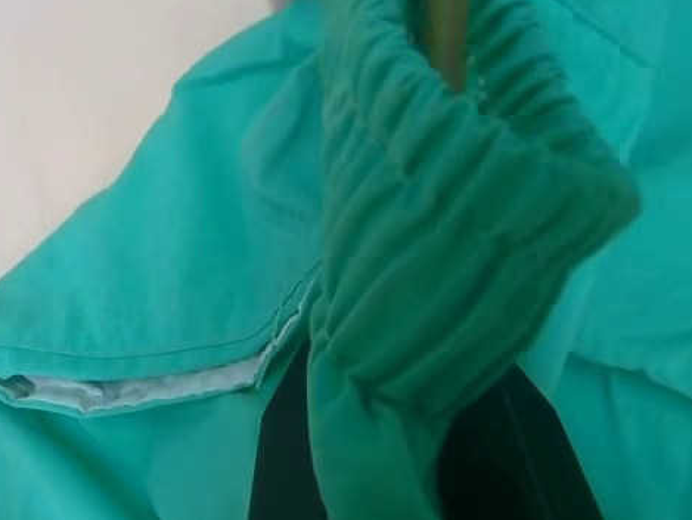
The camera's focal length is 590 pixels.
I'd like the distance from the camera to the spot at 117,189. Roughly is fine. 14 centimeters
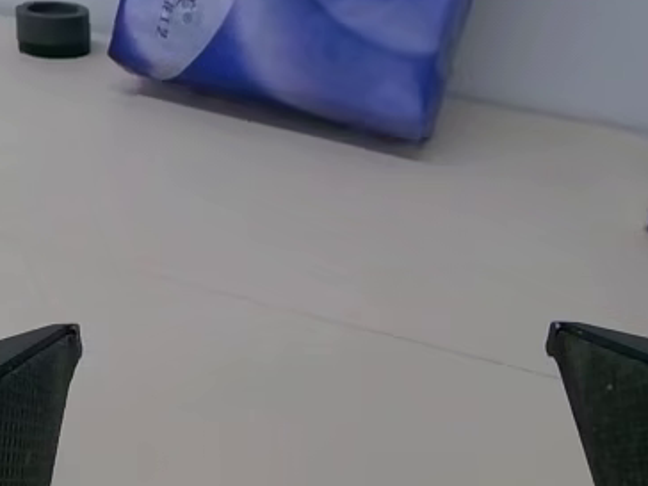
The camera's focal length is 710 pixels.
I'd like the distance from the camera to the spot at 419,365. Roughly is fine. 27 centimeters
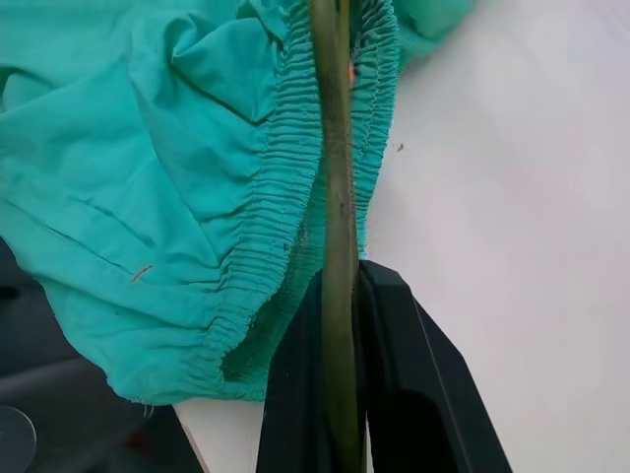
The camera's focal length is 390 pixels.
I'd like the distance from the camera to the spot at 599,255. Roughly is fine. 21 centimeters
